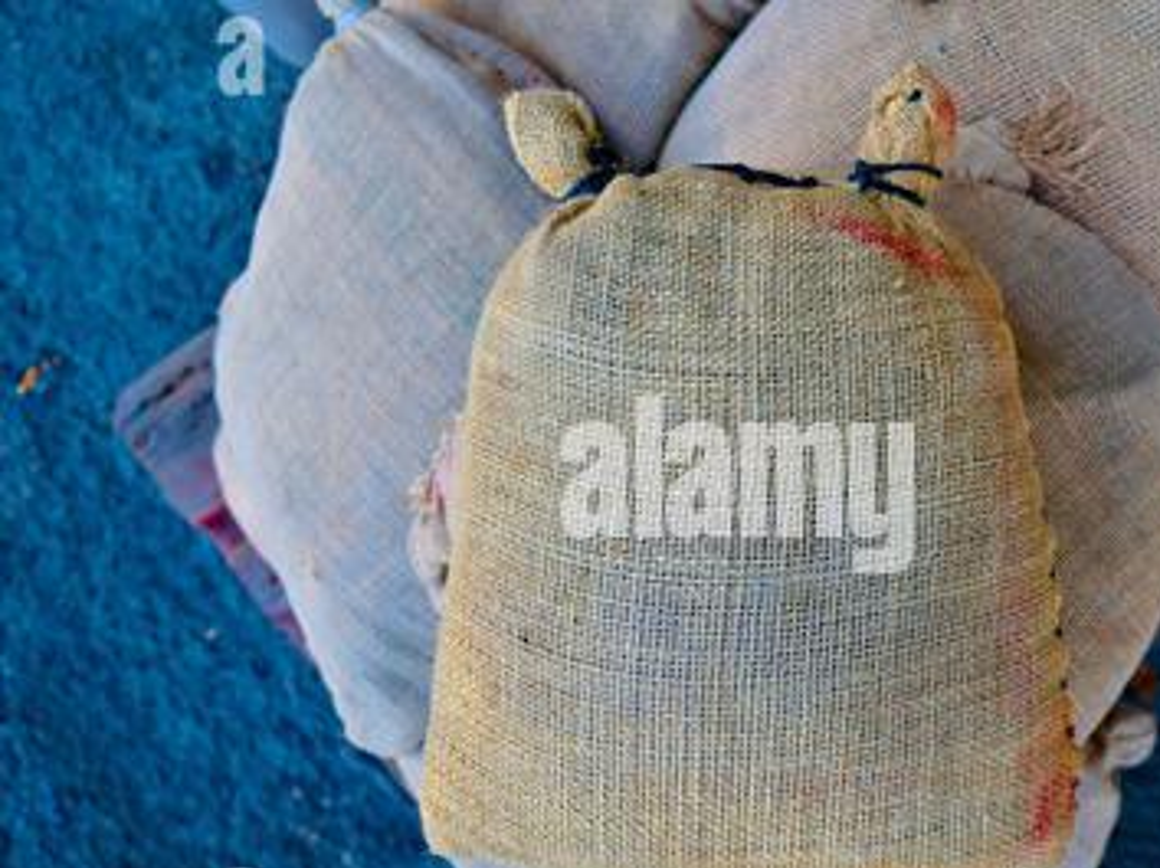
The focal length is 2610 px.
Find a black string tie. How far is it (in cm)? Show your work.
Pixel: (886, 185)
Edge pixels: (850, 175), (942, 175)
Size in pixels = 942 − 850 = 92 px
Real size ≈ 5.5 cm
Distance from the camera = focal length × real size / size in pixels = 2610 × 5.5 / 92 = 156.0 cm
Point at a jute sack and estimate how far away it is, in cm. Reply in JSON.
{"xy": [719, 607], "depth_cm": 150.0}
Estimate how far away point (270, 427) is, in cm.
194.2
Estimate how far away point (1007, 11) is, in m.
1.780
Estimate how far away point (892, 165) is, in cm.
156.7
